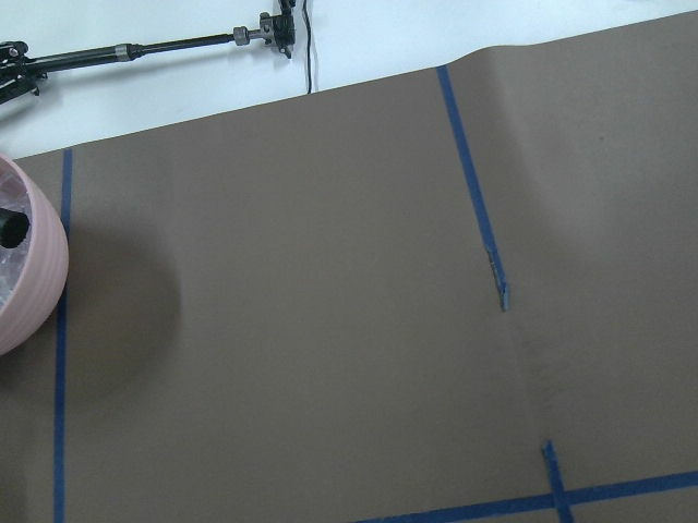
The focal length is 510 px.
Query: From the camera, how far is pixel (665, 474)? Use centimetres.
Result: I'd estimate 37cm.
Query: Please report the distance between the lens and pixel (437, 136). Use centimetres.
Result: It's about 48cm away.
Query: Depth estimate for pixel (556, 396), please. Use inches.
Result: 15in, roughly.
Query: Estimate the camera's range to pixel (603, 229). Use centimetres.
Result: Depth: 43cm.
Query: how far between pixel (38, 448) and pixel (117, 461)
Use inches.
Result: That's roughly 3in.
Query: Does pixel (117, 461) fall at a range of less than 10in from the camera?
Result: No
